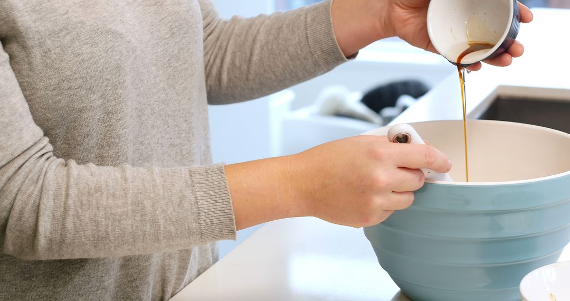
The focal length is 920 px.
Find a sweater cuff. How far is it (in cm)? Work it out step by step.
Location: (213, 203)
Endpoints: (206, 166), (220, 239)
Span in the image = √((220 − 206)² + (239 − 166)²) = 74 px
Actual span ≈ 9.0 cm
Depth = focal length × actual span / span in the image = 920 × 9.0 / 74 = 111.9 cm
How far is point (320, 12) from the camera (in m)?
1.513
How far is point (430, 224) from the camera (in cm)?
109.5
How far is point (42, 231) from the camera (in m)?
1.073
